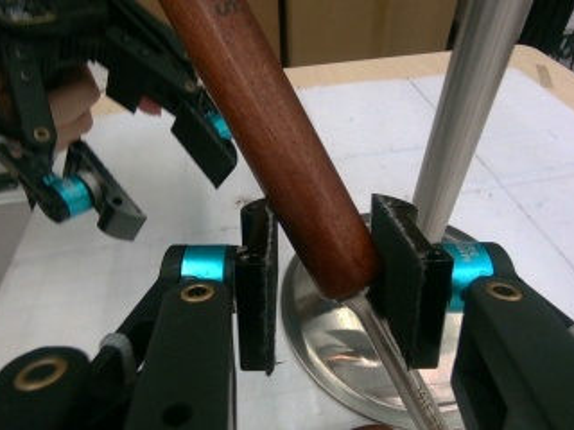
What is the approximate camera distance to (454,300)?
7.6cm

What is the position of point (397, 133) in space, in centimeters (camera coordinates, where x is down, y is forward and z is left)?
(-7.7, 36.9, -10.4)

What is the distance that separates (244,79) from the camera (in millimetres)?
87

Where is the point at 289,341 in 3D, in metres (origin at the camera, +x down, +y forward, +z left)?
(0.072, 0.222, -0.001)

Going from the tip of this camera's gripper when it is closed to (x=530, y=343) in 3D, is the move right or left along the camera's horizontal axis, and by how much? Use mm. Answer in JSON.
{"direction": "right", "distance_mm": 25}

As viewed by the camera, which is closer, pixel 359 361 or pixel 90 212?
pixel 359 361

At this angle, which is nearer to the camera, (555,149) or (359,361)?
(359,361)

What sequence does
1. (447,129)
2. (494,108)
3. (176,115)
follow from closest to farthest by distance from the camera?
(447,129) < (176,115) < (494,108)

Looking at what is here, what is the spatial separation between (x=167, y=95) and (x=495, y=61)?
0.469 ft

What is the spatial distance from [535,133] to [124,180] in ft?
1.23

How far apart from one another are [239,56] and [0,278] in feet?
4.15

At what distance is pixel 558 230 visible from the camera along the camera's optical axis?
0.903 feet

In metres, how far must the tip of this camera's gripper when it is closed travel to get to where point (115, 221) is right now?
0.08

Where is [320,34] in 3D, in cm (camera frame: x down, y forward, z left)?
(-78.6, 169.3, -14.4)

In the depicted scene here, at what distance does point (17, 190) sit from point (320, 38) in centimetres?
132.9

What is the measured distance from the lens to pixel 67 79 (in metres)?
0.20

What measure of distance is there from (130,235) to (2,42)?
0.299ft

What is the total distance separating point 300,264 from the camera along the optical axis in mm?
259

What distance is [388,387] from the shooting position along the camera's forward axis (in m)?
0.20

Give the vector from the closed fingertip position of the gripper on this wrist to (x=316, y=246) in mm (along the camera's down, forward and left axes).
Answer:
(1, -24, 2)

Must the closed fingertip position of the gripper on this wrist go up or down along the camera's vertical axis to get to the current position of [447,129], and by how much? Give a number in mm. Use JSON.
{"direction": "up", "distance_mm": 39}

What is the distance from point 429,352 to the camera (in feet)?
0.25

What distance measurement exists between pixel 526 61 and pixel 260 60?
1.815 ft

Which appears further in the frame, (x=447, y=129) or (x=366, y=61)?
(x=366, y=61)

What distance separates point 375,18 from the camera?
1.69 metres

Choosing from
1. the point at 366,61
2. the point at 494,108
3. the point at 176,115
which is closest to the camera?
the point at 176,115

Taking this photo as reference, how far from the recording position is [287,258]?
0.27 metres
